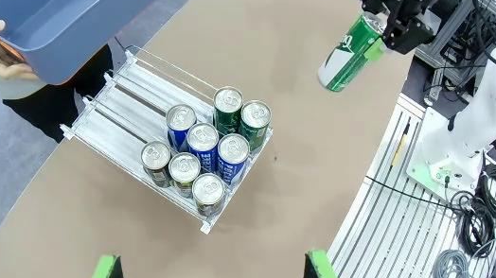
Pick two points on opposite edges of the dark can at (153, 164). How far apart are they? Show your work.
Physical span ≈ 4.3 cm
Opposite edges: (142, 164), (168, 164)
Apparent span = 168 - 142 = 26 px
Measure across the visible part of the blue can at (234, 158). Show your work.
Physical span ≈ 4.4 cm
Opposite edges: (218, 158), (245, 159)
Apparent span = sqrt((245 - 218)^2 + (159 - 158)^2) = 27 px
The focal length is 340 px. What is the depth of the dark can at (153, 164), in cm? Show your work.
Depth = focal length * physical span / apparent span = 340 * 4.3 / 26 = 56.2 cm
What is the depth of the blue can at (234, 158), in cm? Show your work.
Depth = focal length * physical span / apparent span = 340 * 4.4 / 27 = 55.4 cm
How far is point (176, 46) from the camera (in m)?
0.79
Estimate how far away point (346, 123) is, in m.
0.72
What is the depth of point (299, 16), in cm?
82.9
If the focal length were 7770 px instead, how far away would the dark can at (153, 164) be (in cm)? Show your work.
Depth = focal length * physical span / apparent span = 7770 * 4.3 / 26 = 1285.0 cm
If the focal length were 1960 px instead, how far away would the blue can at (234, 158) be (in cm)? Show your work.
Depth = focal length * physical span / apparent span = 1960 * 4.4 / 27 = 319.4 cm
